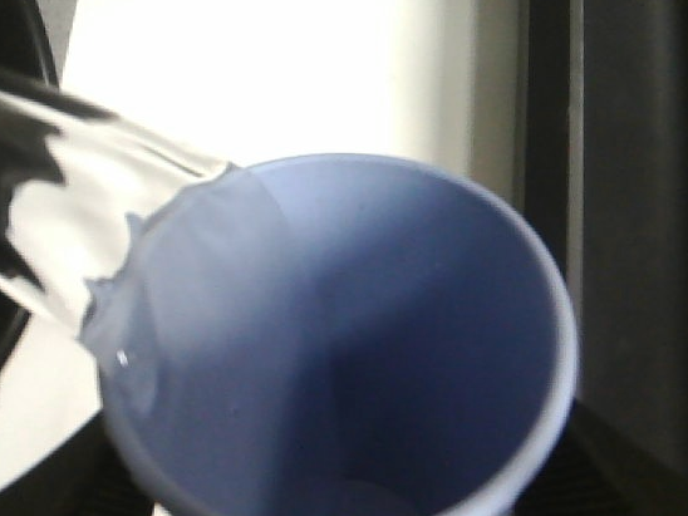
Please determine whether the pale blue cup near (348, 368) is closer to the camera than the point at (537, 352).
no

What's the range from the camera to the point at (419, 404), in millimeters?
Estimated at 135 millimeters.

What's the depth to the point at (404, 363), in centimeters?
13.4 centimeters from the camera.

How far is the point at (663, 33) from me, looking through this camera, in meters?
0.340 meters from the camera.

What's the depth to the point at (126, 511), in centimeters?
Approximately 8.8 centimeters.

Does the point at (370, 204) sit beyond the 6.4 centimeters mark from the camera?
yes

